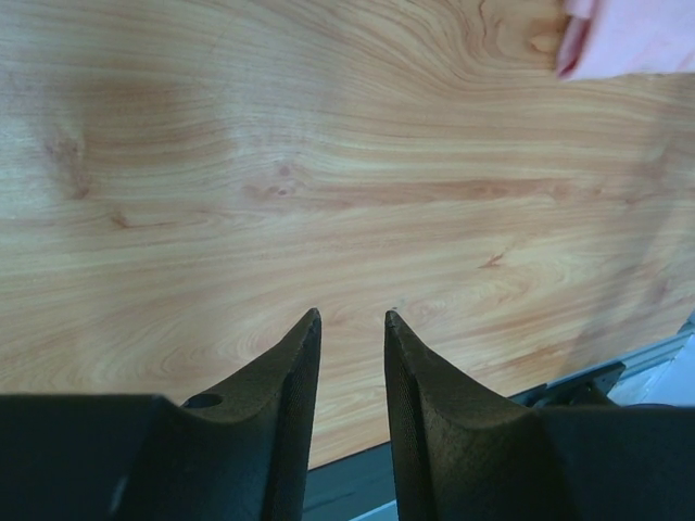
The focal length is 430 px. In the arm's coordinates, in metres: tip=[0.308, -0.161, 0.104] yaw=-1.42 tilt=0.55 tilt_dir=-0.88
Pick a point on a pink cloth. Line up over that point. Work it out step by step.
Pink cloth: pixel (614, 37)
Spot straight below the gripper: (268, 212)
Error right in the image ≈ 0.215 m
Error up in the image ≈ 0.073 m
Image right, in the arm's axes = (cos(yaw), sin(yaw)) = (cos(-1.42), sin(-1.42)) = (0.150, -0.989)
Image up, in the arm's axes = (-sin(yaw), cos(yaw)) = (0.989, 0.150)
Move = error right × image right + error up × image up = 0.215 × (0.150, -0.989) + 0.073 × (0.989, 0.150) = (0.104, -0.202) m
New position = tip + move = (0.308, -0.161) + (0.104, -0.202) = (0.412, -0.363) m
Length of the move = √(0.104² + (-0.202)²) = 0.227 m
Lined up to begin with (within 0.02 m)? 0.227 ≥ 0.02, so no
